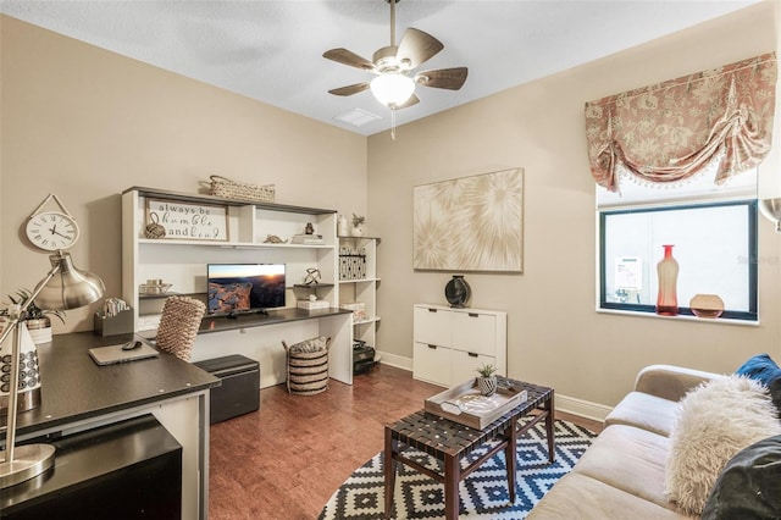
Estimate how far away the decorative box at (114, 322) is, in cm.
258.8
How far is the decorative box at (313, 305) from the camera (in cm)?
385.0
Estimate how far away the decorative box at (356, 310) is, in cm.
434.4
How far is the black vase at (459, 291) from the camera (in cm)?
373.2
